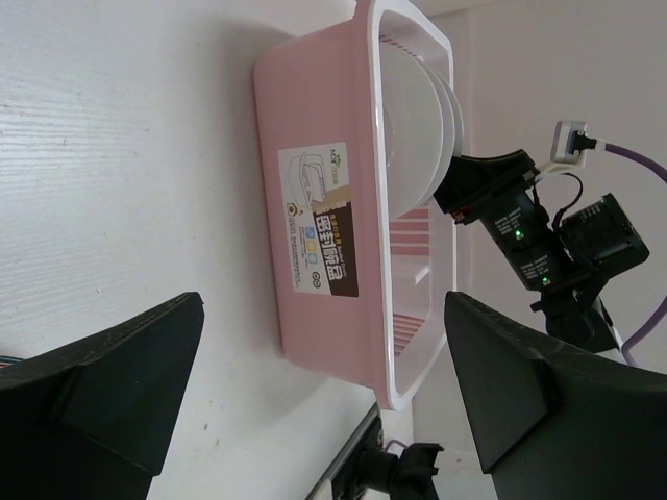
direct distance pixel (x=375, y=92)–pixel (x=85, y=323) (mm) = 277
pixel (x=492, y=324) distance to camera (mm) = 107
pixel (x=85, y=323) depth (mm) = 275
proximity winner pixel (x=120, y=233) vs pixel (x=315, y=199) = pixel (x=120, y=233)
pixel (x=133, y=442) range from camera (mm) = 101
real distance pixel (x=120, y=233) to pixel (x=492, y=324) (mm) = 275
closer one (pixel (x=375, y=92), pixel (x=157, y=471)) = pixel (x=157, y=471)
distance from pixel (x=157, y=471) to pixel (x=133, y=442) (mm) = 21
